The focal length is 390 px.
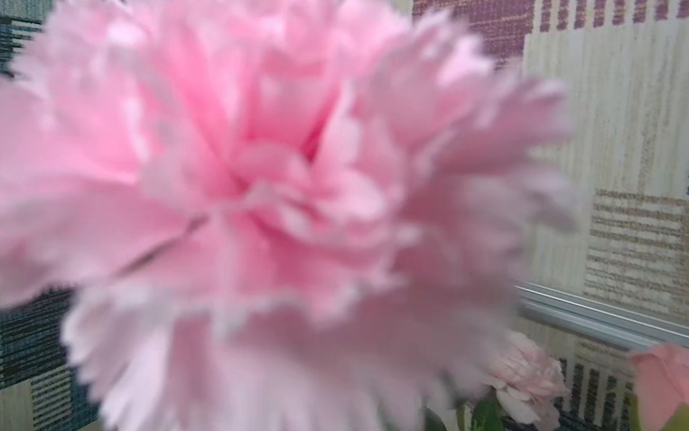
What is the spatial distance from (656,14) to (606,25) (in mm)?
35

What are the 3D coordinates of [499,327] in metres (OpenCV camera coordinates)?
(0.017, 0.012, 0.054)

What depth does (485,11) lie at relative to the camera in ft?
1.626

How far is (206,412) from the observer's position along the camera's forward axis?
0.043 metres

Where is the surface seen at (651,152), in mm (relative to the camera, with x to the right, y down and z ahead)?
(291, -62, 456)

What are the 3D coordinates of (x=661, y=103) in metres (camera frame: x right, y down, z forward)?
(0.294, -0.105, 0.441)

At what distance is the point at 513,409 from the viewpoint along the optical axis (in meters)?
0.329

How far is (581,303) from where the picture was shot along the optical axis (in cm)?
51.6

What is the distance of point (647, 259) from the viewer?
1.578 ft

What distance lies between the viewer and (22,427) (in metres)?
0.670

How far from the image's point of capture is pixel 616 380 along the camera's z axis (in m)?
0.528

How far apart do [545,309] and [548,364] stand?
21.7cm

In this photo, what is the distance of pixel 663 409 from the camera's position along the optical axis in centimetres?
26.1

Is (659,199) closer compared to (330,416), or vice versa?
(330,416)

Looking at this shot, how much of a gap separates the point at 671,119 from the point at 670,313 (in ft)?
0.591

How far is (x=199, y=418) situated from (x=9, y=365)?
2.850ft

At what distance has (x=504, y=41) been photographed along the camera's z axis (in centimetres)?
49.4

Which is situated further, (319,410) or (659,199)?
(659,199)

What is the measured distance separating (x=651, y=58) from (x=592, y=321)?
0.853 feet

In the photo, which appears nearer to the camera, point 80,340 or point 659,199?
point 80,340

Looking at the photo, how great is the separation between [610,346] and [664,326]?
56mm
